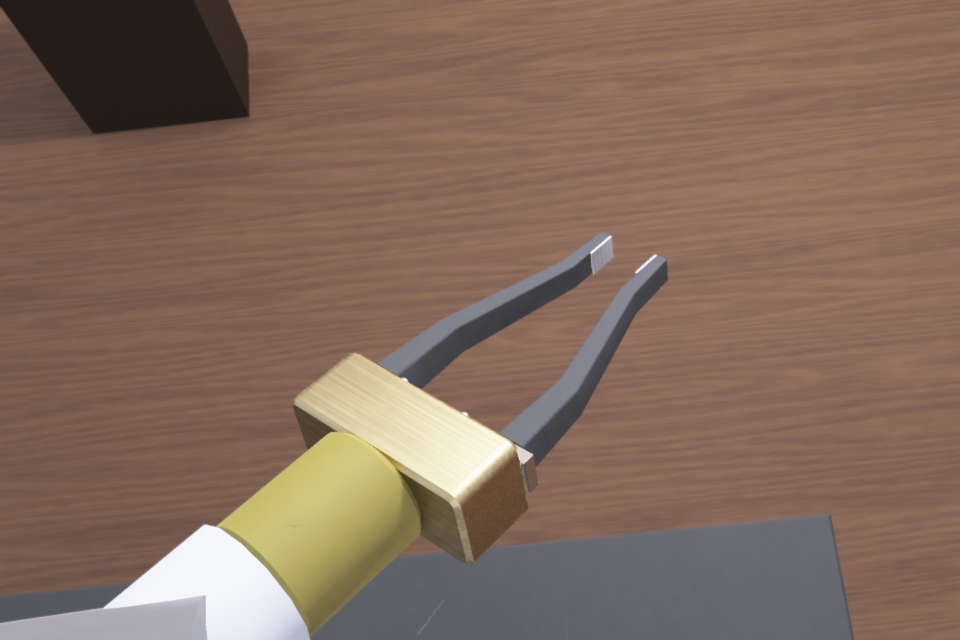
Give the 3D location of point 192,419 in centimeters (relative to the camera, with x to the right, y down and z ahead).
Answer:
(-38.7, 13.4, 168.1)

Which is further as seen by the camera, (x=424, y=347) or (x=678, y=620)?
(x=678, y=620)

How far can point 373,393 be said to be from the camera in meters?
0.50

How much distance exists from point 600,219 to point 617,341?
121.9 centimetres

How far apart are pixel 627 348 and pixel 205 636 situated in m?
1.29

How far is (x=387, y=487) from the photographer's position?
0.47 m

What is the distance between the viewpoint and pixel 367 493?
46.2 cm

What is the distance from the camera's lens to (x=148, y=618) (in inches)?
16.32

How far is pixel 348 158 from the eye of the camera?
1804 mm

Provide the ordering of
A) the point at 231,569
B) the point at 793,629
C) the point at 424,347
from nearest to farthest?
the point at 231,569 < the point at 424,347 < the point at 793,629

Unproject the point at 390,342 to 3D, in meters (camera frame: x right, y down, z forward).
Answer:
(-0.122, 0.031, 1.700)

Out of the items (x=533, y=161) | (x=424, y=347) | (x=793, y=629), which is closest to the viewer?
(x=424, y=347)

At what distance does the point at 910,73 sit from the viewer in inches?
70.46

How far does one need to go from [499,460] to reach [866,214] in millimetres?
1370

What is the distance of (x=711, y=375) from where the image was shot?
5.422ft

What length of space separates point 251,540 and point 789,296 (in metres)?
1.34

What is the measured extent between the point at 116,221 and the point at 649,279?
54.45 inches

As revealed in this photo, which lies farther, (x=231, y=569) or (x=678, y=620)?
(x=678, y=620)

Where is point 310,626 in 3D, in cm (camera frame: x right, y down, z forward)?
(-6.1, 11.1, 45.1)

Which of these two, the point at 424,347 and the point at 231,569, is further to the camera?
the point at 424,347

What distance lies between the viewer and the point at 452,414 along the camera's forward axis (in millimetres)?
486

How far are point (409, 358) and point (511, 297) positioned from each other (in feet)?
0.18

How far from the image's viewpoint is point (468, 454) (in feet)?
1.54
